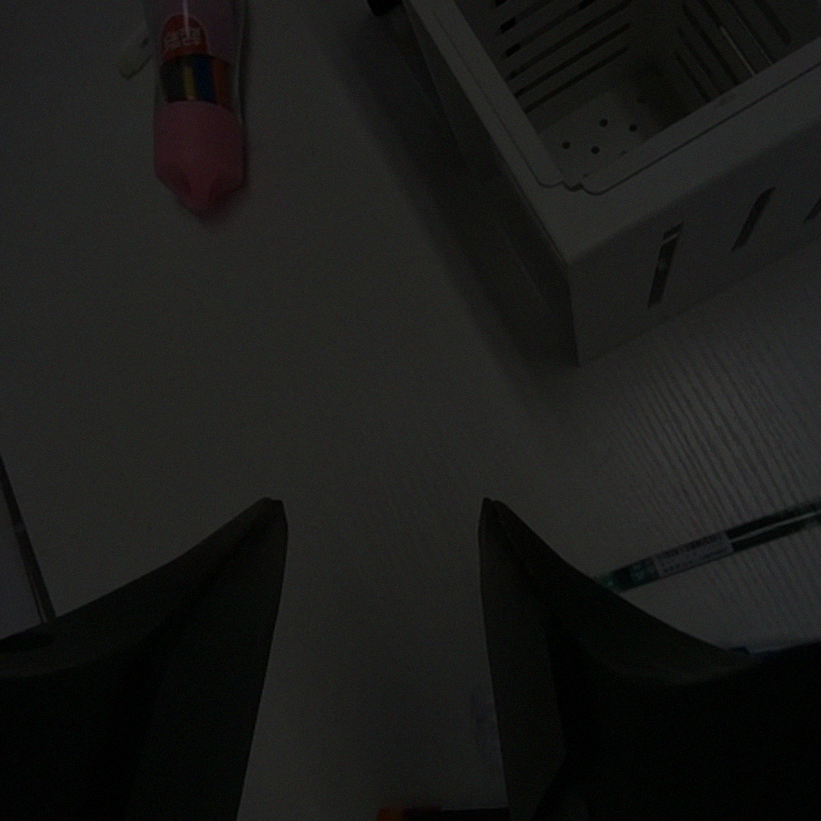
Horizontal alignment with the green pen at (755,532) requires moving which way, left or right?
right

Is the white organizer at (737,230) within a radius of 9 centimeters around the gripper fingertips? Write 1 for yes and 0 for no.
0

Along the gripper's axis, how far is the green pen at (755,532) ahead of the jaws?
approximately 7 centimeters

